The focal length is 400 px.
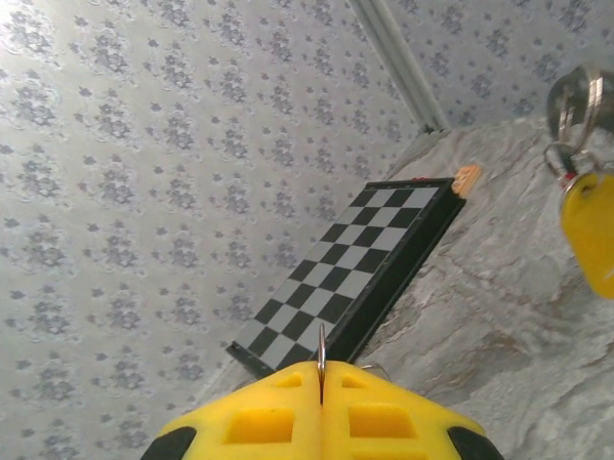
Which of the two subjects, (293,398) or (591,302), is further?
(591,302)

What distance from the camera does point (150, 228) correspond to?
0.572 metres

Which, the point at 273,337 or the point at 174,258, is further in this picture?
the point at 174,258

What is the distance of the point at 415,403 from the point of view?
6.9 cm

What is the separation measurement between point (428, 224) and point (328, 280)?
5.97 inches

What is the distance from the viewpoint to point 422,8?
70.0cm

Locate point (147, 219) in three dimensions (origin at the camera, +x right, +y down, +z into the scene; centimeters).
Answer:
(-22.5, -1.4, 57.0)

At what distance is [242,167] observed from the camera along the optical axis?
64.6 centimetres

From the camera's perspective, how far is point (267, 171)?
669 millimetres

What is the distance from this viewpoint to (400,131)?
0.830 meters

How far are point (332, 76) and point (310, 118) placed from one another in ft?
0.316

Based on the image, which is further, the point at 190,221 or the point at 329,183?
the point at 329,183

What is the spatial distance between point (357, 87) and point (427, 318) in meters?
0.491

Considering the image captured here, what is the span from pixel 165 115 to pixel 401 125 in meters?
0.473

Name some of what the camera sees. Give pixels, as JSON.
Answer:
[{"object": "keyring", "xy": [321, 361]}, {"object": "yellow tag", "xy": [600, 241]}]

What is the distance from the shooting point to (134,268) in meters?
0.562

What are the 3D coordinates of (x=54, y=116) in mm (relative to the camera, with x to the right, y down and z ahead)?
(-317, -143, 508)

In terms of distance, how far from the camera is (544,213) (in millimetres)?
454
